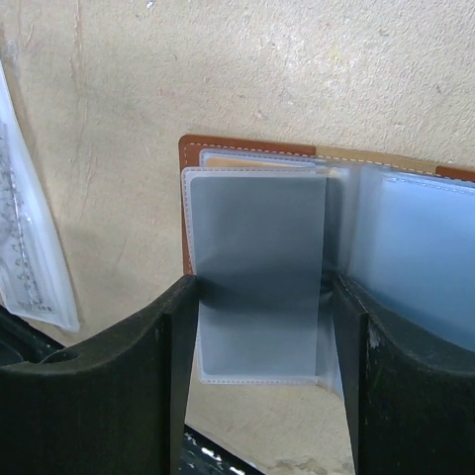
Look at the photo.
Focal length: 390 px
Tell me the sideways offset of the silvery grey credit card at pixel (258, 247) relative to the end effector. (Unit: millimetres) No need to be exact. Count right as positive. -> -3
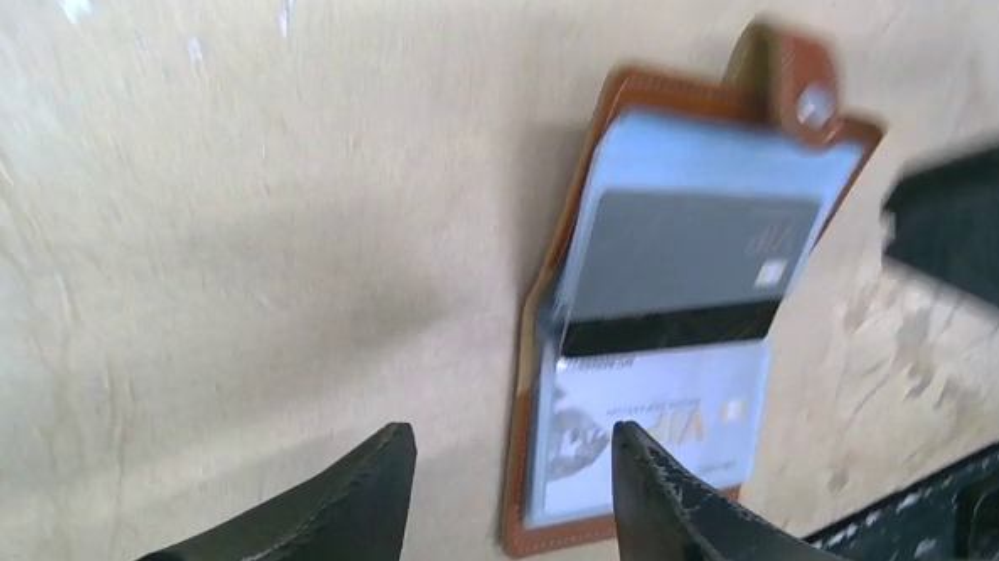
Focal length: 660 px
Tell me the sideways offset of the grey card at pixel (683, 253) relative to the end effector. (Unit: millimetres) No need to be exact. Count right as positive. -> +48
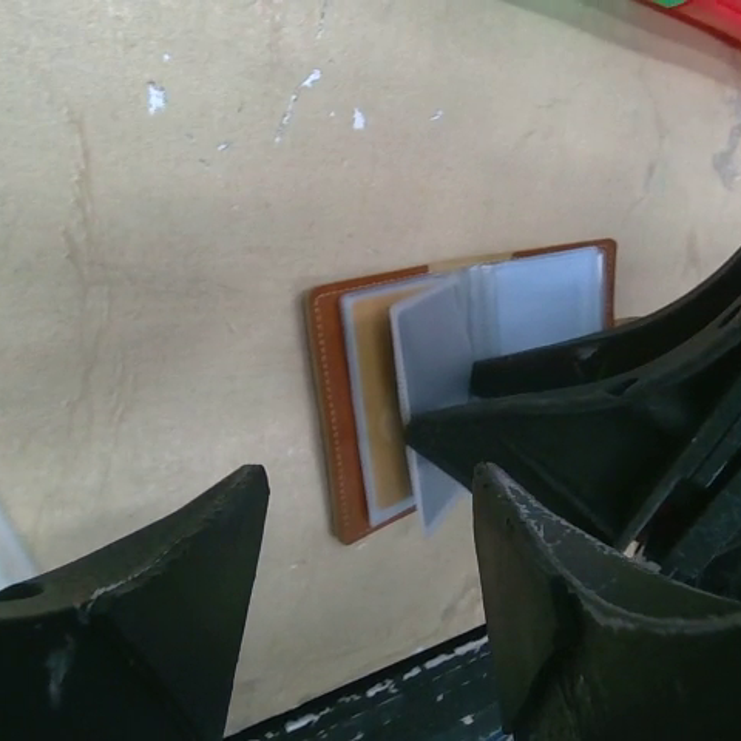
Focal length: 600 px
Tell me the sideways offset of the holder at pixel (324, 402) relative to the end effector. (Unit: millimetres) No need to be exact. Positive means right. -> -20
